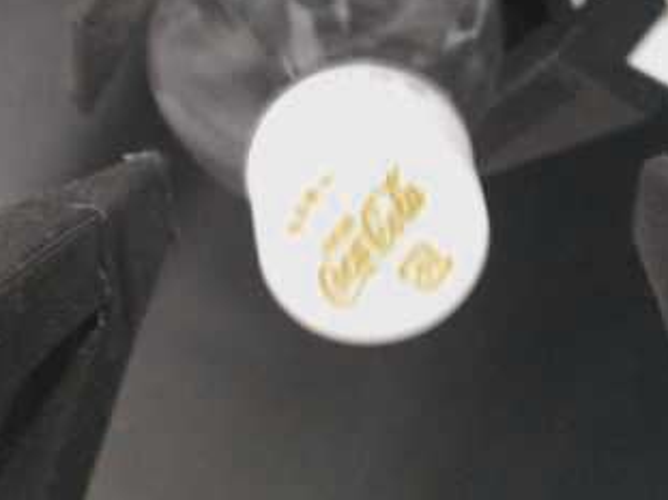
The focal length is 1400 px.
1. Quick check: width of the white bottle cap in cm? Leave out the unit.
3.1
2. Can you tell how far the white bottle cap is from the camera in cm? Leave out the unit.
17.8
